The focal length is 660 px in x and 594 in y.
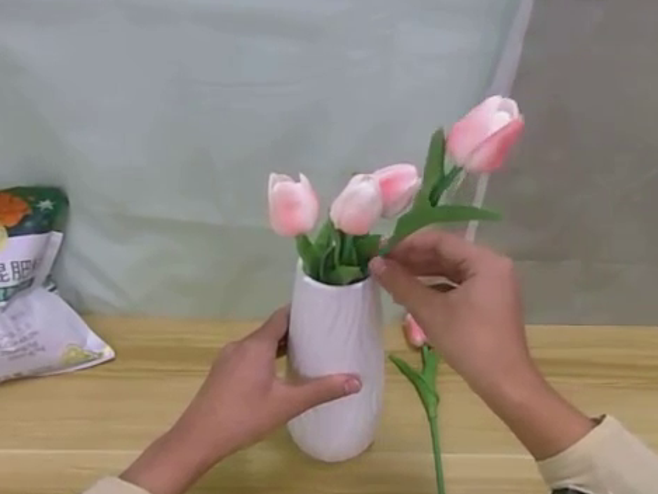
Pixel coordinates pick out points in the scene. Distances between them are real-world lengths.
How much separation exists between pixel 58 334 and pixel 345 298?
0.36 metres

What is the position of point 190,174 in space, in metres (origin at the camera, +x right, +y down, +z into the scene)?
(-0.128, -0.074, 0.630)

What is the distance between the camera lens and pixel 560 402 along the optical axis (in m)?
0.39

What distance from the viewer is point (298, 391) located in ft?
1.59

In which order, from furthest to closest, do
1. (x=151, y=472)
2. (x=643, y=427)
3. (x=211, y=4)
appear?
(x=643, y=427)
(x=211, y=4)
(x=151, y=472)

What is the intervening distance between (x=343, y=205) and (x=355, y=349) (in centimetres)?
14.4

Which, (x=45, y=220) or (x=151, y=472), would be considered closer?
(x=151, y=472)

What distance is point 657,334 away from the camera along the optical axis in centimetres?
75.4

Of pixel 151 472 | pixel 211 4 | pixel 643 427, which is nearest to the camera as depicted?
pixel 151 472

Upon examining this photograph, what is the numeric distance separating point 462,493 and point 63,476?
14.07 inches

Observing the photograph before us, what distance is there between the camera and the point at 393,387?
683mm

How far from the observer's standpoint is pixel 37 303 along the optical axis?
26.72 inches

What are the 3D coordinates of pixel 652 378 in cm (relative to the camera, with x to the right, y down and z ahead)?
(35.4, 15.9, 69.6)

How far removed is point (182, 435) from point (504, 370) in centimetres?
22.2

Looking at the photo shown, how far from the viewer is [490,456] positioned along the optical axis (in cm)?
61.0

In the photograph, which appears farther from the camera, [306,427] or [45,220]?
[45,220]

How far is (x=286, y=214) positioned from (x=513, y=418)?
19.7 centimetres

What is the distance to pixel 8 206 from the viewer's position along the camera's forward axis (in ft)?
2.16

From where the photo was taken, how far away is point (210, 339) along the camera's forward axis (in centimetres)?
73.6

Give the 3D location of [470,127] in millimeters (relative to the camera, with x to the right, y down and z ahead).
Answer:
(74, -68, 340)

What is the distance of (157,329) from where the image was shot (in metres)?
0.75

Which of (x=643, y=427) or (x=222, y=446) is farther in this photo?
(x=643, y=427)

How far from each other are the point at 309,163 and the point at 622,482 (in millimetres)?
393
